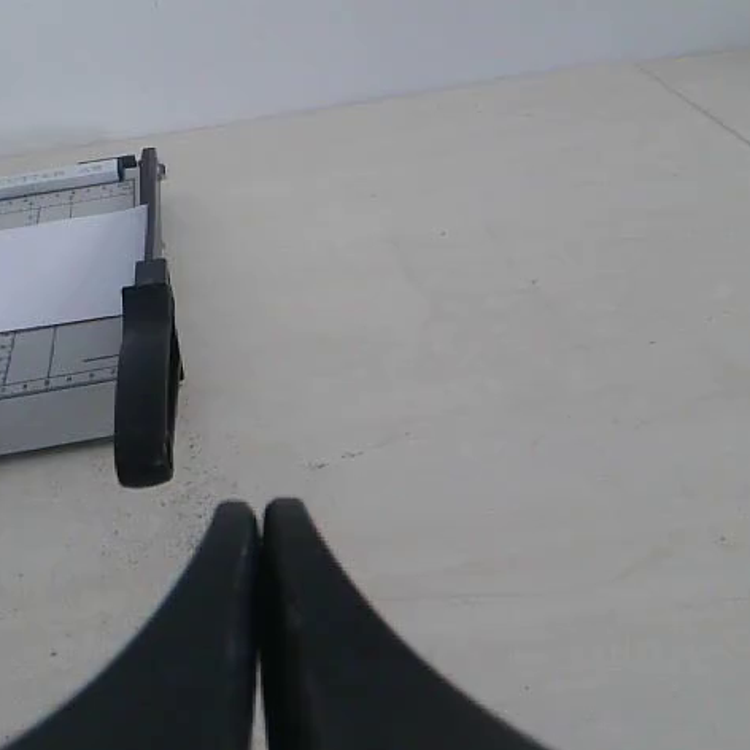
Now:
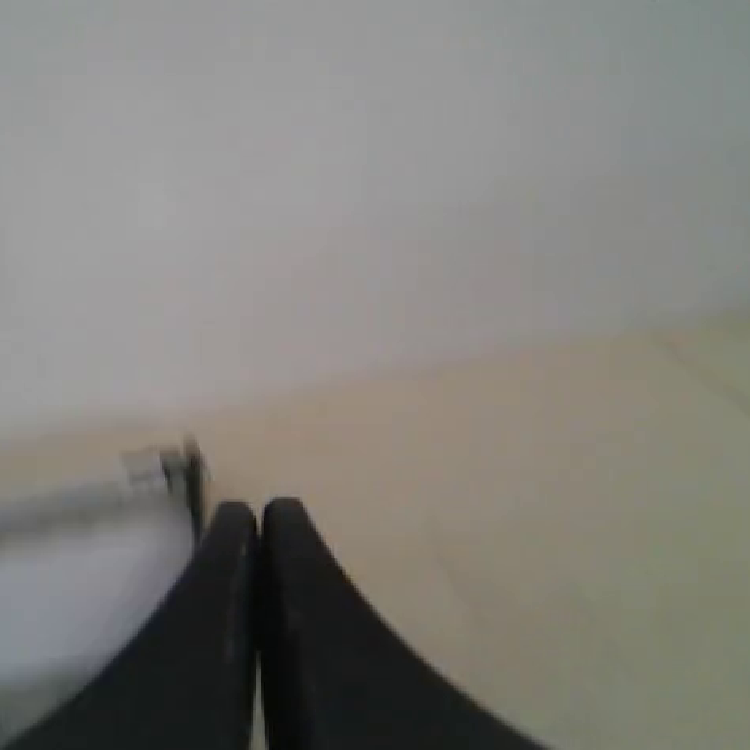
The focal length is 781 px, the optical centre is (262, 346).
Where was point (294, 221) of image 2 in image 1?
out of view
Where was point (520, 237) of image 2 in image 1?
out of view
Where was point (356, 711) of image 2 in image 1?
on the gripper
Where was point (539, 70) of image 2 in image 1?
out of view
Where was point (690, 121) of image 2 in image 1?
out of view
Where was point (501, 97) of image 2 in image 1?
out of view
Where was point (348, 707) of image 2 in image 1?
on the gripper
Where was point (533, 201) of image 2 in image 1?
out of view
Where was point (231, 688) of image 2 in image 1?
on the gripper
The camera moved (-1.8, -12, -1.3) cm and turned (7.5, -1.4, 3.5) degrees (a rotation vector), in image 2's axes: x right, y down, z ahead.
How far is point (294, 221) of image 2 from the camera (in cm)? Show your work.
In image 1: out of view, so can't triangulate
Depth ~ 49.9 cm
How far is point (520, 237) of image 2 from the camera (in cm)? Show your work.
In image 1: out of view, so can't triangulate
Depth ~ 53.0 cm
